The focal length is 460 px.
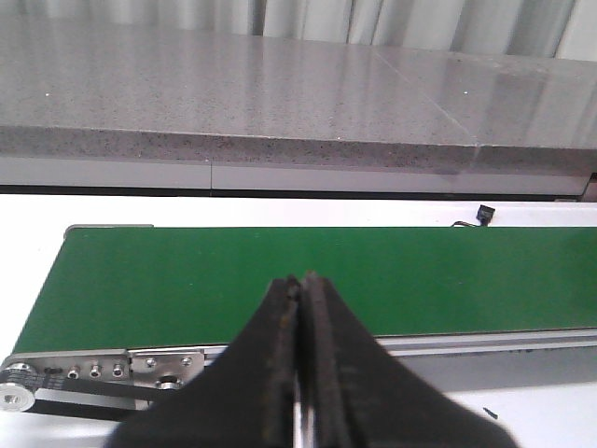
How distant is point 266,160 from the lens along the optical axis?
61.9cm

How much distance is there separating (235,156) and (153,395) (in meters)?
0.352

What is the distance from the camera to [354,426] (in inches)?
2.38

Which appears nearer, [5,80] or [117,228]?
[117,228]

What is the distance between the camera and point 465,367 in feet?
1.401

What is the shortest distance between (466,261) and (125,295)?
315 millimetres

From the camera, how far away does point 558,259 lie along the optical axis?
47.0 cm

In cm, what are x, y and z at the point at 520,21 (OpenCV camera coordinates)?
(61.5, -50.8, 128.6)

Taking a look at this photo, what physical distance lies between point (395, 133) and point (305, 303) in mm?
584

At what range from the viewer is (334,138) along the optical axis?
624mm

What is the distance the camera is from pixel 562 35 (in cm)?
130.8

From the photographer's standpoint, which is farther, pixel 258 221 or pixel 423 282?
pixel 258 221

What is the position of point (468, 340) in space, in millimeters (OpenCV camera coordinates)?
(135, 109, 368)

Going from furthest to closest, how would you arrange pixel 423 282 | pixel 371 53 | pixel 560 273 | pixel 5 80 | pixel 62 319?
pixel 371 53, pixel 5 80, pixel 560 273, pixel 423 282, pixel 62 319

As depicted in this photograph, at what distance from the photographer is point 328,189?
0.673 meters

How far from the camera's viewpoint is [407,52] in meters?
1.180

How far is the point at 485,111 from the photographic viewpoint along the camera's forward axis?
801mm

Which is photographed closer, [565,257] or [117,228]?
[117,228]

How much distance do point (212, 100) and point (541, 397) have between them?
56.2cm

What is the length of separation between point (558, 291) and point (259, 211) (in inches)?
14.23

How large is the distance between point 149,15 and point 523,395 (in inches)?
42.75

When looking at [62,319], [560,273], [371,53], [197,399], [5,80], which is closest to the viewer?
[197,399]

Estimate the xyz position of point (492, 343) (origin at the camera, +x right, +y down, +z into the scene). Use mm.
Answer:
(159, 115, 378)
